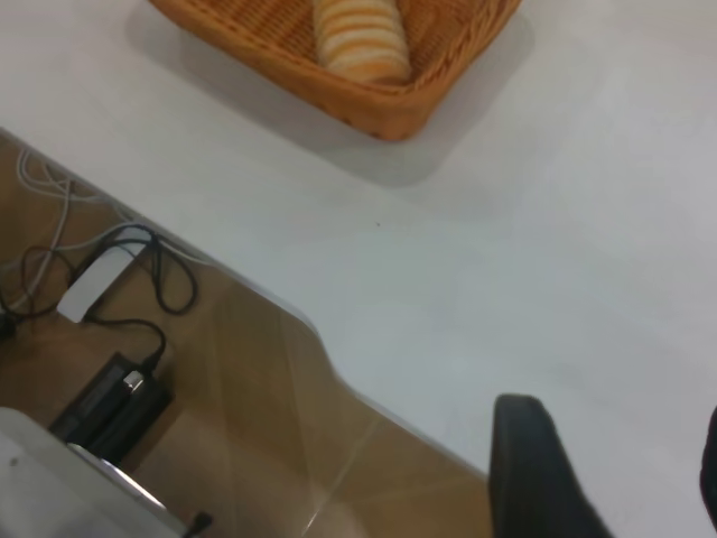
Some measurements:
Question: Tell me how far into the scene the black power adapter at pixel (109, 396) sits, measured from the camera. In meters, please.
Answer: 1.259 m

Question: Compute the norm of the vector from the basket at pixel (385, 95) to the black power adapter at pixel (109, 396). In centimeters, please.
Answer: 102.3 cm

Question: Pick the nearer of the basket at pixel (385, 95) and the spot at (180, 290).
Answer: The basket at pixel (385, 95)

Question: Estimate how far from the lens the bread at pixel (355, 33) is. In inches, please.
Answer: 18.5 in

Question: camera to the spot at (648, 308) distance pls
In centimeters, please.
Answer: 44.8 cm

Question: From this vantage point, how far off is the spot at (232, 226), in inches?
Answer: 18.9 in

